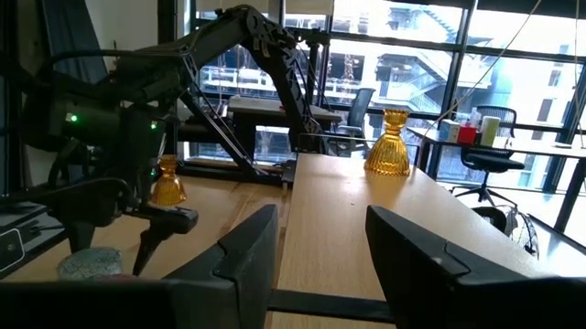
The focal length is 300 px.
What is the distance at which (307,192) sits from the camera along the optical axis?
1.097 feet

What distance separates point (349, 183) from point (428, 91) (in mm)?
3551

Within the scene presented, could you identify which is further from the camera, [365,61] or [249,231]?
[365,61]

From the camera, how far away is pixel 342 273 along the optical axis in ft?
0.631

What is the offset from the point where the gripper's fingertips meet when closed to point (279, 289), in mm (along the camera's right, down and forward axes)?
(-22, 52, 60)

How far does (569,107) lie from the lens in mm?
3444

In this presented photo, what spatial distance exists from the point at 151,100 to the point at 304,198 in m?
0.206

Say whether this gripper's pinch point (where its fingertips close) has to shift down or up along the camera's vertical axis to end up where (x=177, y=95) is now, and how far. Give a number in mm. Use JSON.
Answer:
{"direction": "up", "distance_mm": 105}

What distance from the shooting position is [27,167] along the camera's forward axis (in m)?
2.377

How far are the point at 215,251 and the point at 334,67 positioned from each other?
3.674 metres

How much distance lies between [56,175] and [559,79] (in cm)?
460.0

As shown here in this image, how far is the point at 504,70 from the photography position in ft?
11.229

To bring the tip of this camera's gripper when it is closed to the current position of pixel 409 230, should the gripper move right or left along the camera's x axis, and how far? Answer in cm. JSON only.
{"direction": "right", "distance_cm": 2.0}

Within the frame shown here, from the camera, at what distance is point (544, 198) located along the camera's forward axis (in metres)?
3.443

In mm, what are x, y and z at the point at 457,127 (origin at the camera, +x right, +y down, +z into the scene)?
(1205, -289, 2254)

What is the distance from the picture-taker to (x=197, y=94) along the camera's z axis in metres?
0.748

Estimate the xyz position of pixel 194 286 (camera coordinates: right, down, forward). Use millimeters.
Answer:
(-14, 17, 41)

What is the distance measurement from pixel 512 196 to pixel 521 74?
141.8 centimetres

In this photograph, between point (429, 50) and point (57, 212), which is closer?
point (57, 212)

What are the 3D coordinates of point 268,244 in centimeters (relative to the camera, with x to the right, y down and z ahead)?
(-0.9, 2.3, 8.7)

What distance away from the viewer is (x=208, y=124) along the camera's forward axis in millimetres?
748

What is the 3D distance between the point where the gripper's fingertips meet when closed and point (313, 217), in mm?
164

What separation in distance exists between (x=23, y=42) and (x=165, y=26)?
2325 mm

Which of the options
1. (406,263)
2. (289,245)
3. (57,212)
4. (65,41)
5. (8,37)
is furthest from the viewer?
(65,41)

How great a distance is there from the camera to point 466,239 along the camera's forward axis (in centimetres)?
25.4

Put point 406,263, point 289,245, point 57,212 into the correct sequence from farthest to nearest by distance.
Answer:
point 57,212, point 289,245, point 406,263

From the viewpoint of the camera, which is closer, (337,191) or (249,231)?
(249,231)
